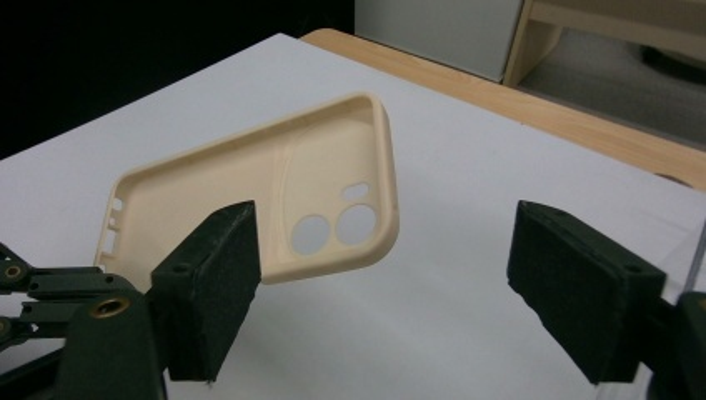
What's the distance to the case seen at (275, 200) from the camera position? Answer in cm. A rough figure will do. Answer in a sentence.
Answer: The depth is 17 centimeters.
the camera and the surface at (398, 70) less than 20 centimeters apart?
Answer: Nope.
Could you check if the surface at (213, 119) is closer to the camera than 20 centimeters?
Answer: Nope.
